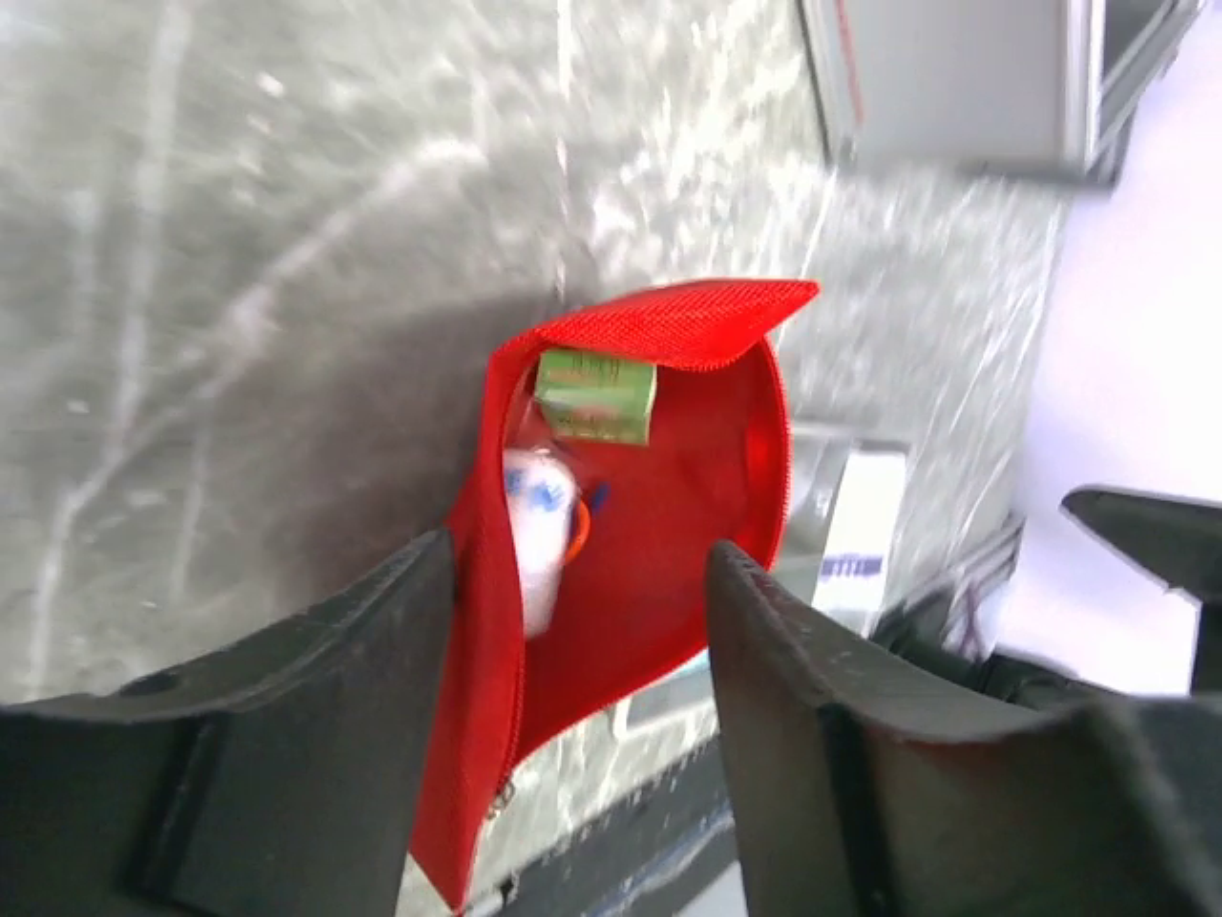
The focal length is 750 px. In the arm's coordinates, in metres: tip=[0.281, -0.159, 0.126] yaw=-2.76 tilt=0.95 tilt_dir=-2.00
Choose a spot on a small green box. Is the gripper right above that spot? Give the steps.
Small green box: at (592, 396)
Going straight down, the gripper lands at: (497, 518)
Error right in the image: about 0.058 m
Error up in the image: about 0.016 m
Image right, in the arm's axes = (cos(yaw), sin(yaw)) = (cos(-2.76), sin(-2.76)) = (-0.928, -0.372)
Image up, in the arm's axes = (-sin(yaw), cos(yaw)) = (0.372, -0.928)
Move = error right * image right + error up * image up = 0.058 * (-0.928, -0.372) + 0.016 * (0.372, -0.928) = (-0.048, -0.036) m
Target = tip + move = (0.281, -0.159) + (-0.048, -0.036) = (0.233, -0.195) m
Distance to move = sqrt((-0.048)^2 + (-0.036)^2) = 0.060 m
Lined up (within 0.02 m)? 0.060 >= 0.02, so no
